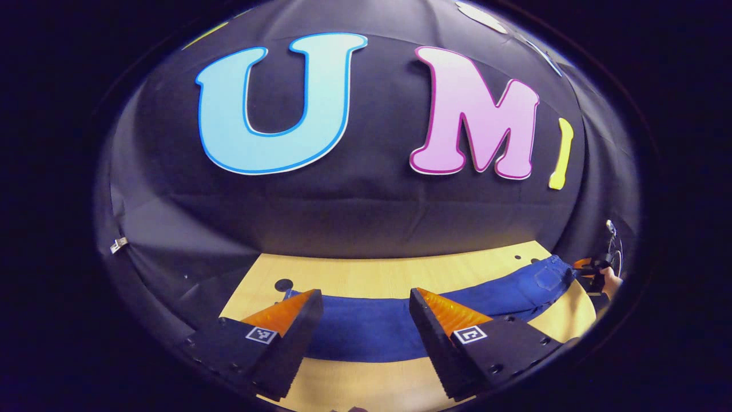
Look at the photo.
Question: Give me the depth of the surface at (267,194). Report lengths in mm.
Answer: Roughly 341 millimetres

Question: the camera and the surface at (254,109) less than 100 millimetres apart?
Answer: No

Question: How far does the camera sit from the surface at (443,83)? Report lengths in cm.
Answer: Roughly 22.4 centimetres

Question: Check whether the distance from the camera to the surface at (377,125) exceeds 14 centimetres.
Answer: Yes

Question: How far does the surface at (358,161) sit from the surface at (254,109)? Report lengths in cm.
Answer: Roughly 22.1 centimetres

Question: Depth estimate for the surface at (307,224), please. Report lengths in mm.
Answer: Roughly 414 millimetres

